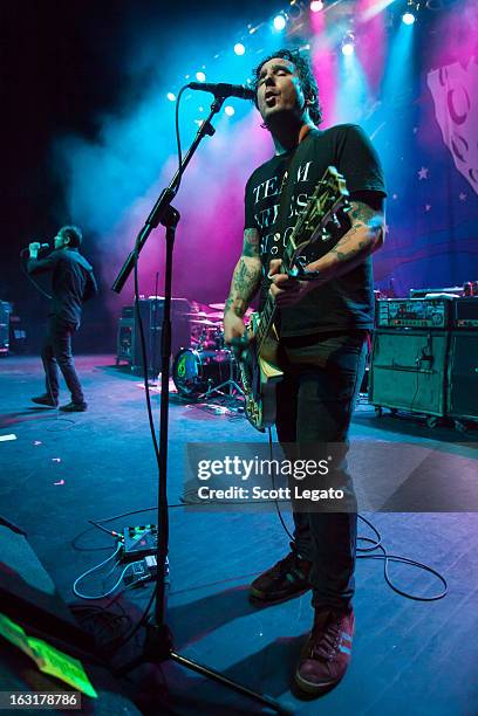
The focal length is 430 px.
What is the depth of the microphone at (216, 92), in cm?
205.1
